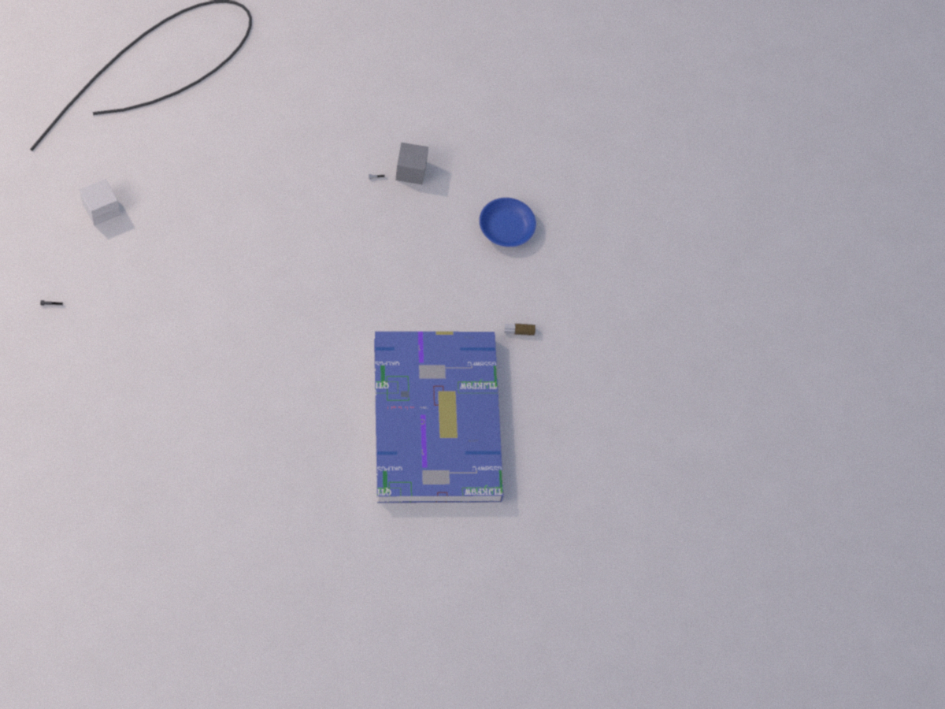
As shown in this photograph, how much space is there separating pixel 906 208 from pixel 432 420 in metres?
0.82

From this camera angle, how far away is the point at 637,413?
2.45m

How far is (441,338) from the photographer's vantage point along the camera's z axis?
8.017 feet

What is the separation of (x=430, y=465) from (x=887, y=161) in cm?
88.6

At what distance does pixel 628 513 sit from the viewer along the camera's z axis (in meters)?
2.38

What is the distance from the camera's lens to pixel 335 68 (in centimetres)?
265.9

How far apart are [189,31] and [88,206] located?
1.193 ft

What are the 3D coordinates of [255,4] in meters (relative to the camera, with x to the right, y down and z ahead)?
(-0.336, -0.542, 2.698)

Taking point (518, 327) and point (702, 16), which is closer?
point (518, 327)

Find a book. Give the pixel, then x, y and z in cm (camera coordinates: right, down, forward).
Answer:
(437, 417), at (-4.8, 8.7, 238.9)

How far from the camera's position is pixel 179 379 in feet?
7.89

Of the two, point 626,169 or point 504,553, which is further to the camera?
point 626,169

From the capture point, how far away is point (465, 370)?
2.42m

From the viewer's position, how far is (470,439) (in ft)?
7.80

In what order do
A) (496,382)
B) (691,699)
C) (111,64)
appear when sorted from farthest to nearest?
(111,64)
(496,382)
(691,699)

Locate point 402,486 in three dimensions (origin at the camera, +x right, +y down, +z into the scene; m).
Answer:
(-0.094, 0.177, 2.339)

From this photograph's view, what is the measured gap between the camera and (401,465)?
235.3cm

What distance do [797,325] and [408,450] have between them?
60.9 cm

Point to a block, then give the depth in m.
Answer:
(412, 163), 2.547 m
